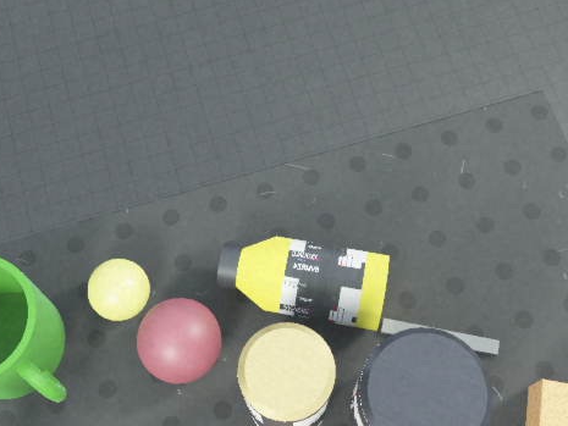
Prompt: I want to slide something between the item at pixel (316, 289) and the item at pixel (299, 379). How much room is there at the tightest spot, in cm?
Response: 3 centimetres

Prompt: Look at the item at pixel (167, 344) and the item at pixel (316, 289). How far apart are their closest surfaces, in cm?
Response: 2 centimetres

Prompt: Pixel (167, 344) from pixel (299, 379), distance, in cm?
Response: 12 centimetres

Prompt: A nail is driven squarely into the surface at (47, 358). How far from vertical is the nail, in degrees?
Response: 88°

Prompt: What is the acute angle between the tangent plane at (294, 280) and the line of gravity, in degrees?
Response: 71°

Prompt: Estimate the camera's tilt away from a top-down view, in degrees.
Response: 20°

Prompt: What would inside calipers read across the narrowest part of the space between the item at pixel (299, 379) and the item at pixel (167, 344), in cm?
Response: 3 centimetres

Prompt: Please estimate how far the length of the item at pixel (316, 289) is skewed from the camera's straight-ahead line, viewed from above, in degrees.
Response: 78°

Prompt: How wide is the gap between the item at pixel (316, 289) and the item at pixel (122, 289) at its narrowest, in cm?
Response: 5 centimetres

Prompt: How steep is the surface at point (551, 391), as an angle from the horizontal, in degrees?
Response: 0°

